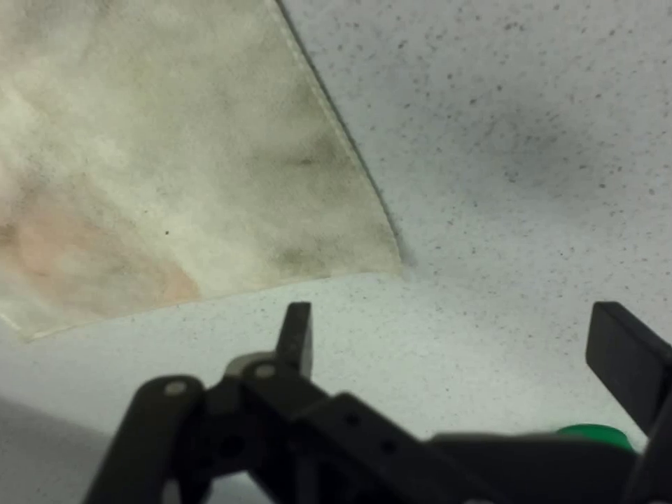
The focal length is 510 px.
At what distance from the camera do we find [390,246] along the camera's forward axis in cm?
25.1

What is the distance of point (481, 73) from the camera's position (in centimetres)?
18.1

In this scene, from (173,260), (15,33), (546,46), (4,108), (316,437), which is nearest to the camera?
(316,437)

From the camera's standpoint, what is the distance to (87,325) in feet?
1.16

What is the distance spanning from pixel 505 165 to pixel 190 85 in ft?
0.42

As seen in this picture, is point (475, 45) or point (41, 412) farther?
point (41, 412)

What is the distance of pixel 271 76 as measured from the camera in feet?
0.63

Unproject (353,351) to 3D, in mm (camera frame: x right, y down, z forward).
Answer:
(12, 63, 328)

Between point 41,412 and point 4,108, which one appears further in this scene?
point 41,412

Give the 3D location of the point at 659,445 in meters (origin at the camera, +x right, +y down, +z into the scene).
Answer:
(0.053, 0.032, 0.084)

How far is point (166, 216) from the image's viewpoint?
255mm

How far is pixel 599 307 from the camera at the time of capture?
0.493 ft

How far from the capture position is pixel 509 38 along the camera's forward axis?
17.1cm

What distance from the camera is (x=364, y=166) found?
217 millimetres

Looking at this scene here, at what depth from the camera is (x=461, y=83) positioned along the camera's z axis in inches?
7.25

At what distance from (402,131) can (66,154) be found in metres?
0.15

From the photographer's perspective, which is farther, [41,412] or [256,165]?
[41,412]

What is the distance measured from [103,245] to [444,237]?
0.597ft

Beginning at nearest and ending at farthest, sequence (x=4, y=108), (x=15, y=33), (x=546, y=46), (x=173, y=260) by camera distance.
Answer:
(x=546, y=46)
(x=15, y=33)
(x=4, y=108)
(x=173, y=260)

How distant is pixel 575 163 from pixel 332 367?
209mm

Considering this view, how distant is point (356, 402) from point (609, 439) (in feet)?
0.99

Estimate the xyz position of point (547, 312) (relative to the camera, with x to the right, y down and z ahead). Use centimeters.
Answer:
(11.3, 3.2, 27.0)

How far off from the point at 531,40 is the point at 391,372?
22.9cm
